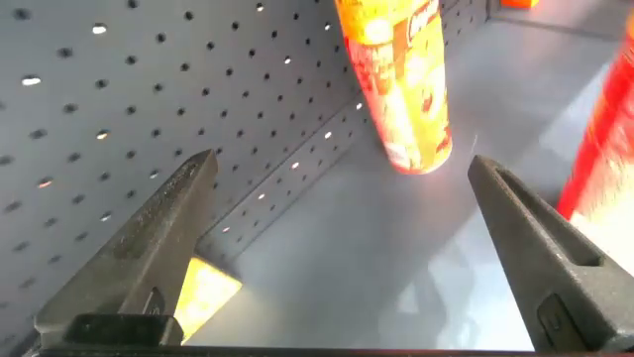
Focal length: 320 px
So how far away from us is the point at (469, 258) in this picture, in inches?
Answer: 10.6
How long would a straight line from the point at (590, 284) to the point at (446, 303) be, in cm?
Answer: 20.4
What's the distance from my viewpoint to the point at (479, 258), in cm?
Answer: 26.7
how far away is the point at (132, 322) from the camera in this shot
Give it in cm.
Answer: 6.3
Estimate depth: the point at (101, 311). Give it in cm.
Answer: 6.5
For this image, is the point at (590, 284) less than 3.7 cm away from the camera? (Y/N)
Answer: N
